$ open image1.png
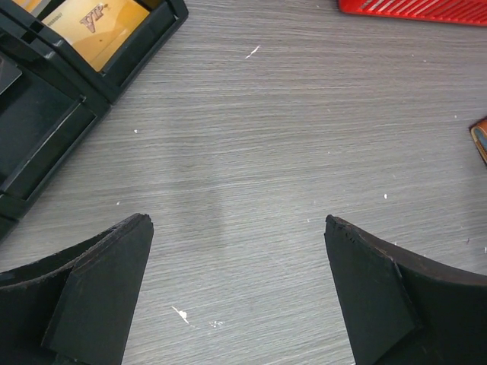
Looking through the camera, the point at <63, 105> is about 10.8 inches away.
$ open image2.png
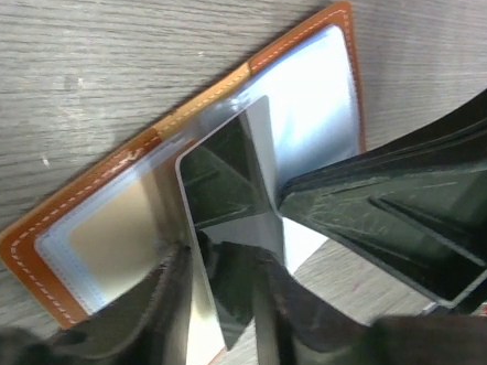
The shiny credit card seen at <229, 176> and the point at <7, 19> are 3.3 inches apart.
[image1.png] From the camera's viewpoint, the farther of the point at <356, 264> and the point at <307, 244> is the point at <307, 244>.
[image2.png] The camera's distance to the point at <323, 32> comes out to 7.0 inches.
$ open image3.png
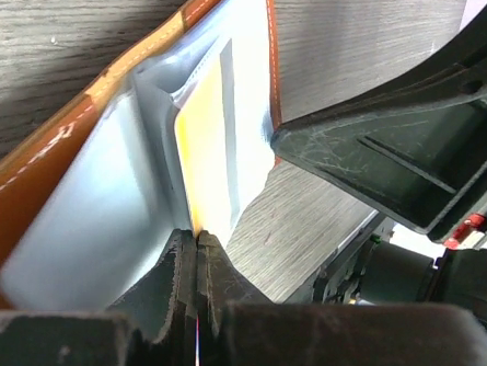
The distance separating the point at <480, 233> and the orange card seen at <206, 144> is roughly 5.2 inches.
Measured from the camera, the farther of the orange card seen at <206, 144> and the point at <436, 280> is the point at <436, 280>.
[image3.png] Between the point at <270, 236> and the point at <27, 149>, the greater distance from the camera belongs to the point at <270, 236>.
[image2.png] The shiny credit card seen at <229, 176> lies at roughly 6.2 inches from the camera.
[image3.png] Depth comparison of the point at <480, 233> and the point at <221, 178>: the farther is the point at <480, 233>.
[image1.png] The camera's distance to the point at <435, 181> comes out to 15.8 inches.
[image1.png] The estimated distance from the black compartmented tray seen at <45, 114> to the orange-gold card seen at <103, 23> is 4.1 inches.
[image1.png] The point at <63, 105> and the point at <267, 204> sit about 8.8 inches from each other.
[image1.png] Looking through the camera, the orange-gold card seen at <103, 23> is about 11.4 inches away.
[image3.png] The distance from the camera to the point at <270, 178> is 9.2 inches.
